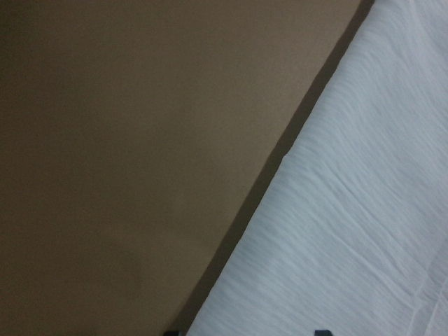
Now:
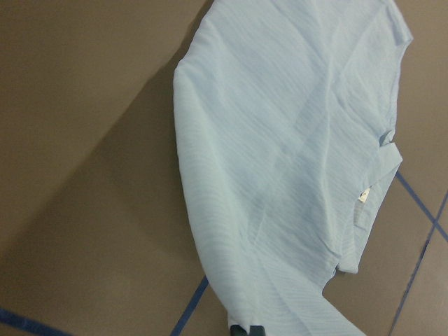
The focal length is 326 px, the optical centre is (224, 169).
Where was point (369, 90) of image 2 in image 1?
out of view
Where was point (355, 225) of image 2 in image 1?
out of view
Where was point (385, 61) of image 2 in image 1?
out of view
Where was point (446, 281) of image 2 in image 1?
out of view
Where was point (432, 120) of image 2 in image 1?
out of view
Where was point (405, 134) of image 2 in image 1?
out of view
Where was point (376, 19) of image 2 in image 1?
out of view
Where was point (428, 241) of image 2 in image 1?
out of view
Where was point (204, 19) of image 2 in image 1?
[354, 33]
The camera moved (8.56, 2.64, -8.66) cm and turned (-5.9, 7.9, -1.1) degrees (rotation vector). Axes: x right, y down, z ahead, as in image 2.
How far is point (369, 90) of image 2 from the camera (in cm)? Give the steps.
Same point in image 1: out of view, so can't triangulate
Estimated depth: about 46.6 cm
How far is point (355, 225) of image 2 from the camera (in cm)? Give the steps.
Same point in image 1: out of view, so can't triangulate
Estimated depth: about 47.0 cm
